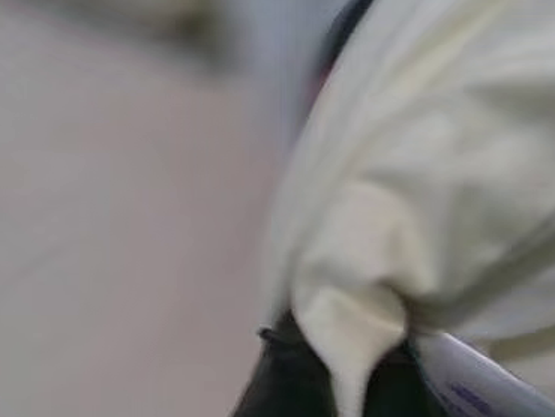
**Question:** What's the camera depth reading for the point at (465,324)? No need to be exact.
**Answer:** Around 0.08 m.

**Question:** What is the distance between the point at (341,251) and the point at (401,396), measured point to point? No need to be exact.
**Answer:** Roughly 0.02 m.

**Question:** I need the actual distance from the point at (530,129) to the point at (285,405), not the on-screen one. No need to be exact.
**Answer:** Just about 0.04 m.

